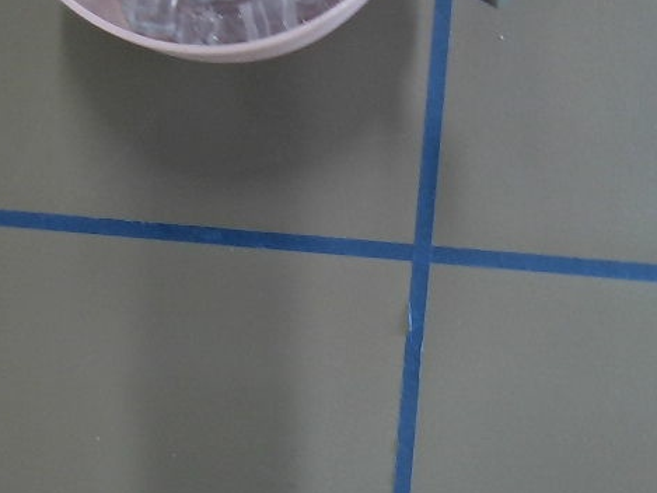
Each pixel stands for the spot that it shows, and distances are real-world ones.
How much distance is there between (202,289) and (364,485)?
0.482 feet

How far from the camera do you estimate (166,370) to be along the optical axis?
376 millimetres

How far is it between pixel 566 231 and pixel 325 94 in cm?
15.9

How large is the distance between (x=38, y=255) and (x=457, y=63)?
0.27m

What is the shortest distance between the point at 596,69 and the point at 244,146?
20.6 centimetres

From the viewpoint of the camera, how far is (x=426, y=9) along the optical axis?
1.226 feet

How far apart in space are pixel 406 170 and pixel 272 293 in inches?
4.14

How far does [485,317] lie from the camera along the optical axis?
1.215 ft

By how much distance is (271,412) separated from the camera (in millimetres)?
374

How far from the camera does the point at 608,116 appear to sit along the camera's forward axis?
370 mm

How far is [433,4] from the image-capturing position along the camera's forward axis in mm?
373

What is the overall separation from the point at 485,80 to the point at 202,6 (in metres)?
0.16

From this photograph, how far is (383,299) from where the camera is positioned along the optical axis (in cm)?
37.2

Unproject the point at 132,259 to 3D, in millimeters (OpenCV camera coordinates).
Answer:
(-115, 8, 378)

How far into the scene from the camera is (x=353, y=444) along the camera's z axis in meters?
0.37

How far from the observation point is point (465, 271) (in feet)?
1.22

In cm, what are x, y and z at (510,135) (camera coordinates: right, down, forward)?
(10.4, -6.4, 37.1)

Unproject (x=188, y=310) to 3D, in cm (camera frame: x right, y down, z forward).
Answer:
(-8.2, 3.7, 37.6)
